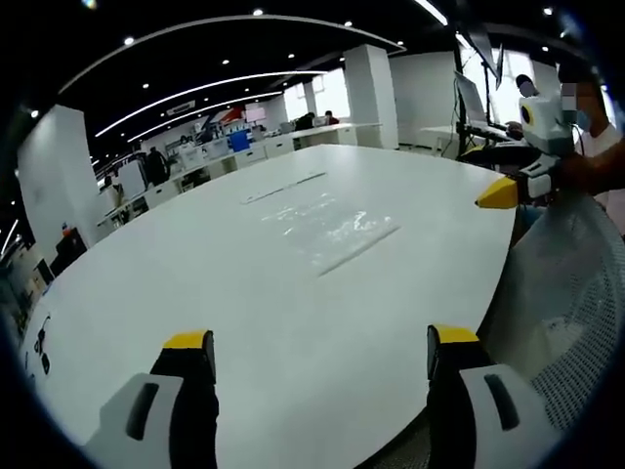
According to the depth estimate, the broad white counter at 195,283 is 0.292 m from the camera.
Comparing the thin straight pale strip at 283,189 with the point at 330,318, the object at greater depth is the thin straight pale strip at 283,189.
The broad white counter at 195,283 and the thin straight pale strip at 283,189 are 0.405 m apart.
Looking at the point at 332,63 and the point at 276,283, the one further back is the point at 332,63.
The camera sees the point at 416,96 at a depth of 3.711 m.
